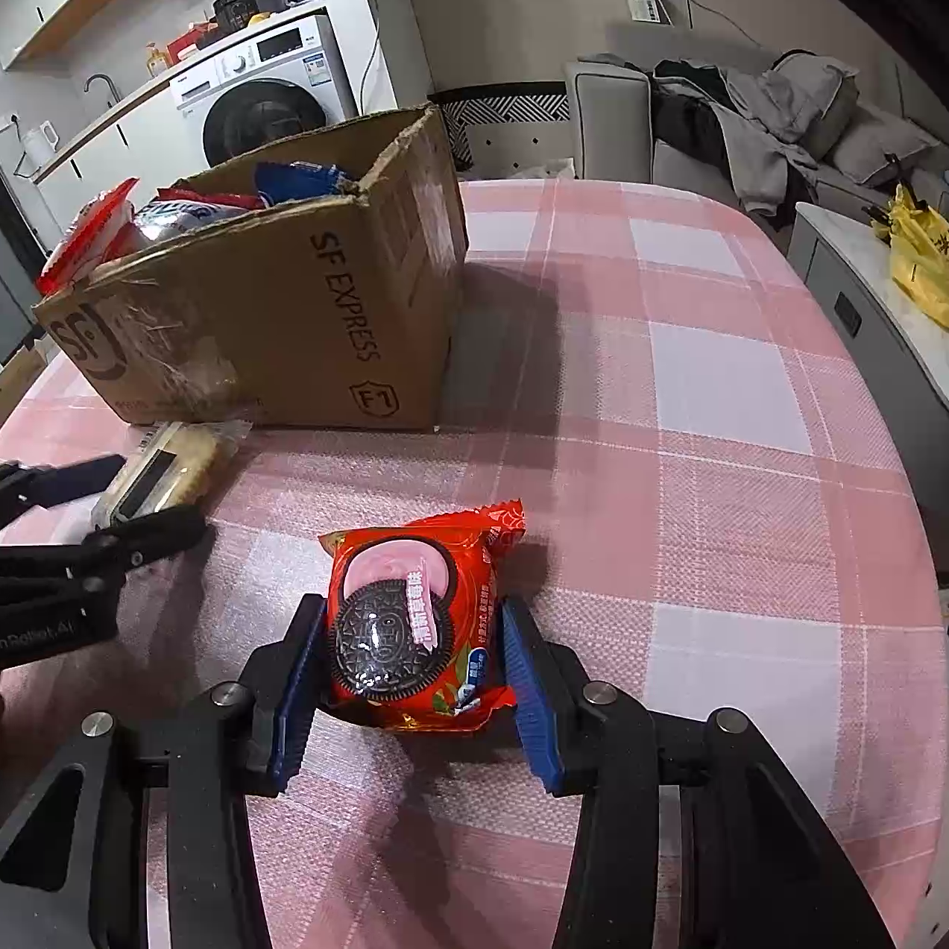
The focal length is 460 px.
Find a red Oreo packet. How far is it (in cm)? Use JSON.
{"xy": [413, 661], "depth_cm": 9.5}
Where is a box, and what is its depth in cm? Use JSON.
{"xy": [317, 311], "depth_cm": 15.8}
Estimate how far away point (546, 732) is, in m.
0.069
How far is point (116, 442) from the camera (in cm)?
26.5
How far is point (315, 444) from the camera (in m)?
0.215
